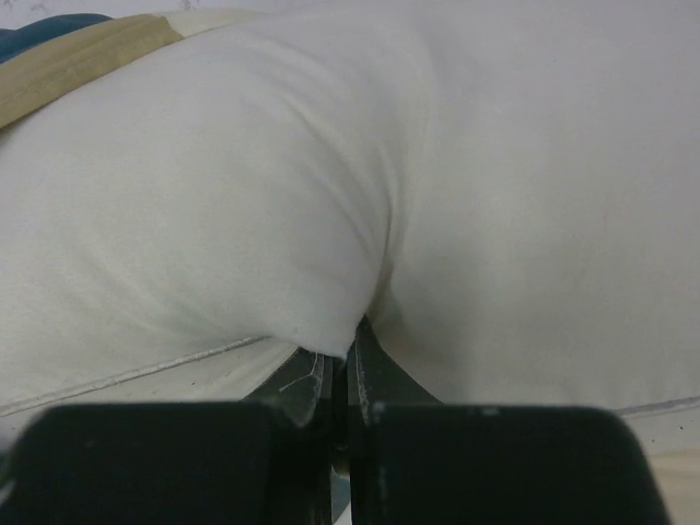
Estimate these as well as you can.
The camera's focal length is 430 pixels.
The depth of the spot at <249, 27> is 16.1 centimeters.
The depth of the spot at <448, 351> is 14.9 centimeters.
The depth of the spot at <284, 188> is 13.2 centimeters.
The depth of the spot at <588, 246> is 15.5 centimeters.
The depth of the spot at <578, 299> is 15.4 centimeters.
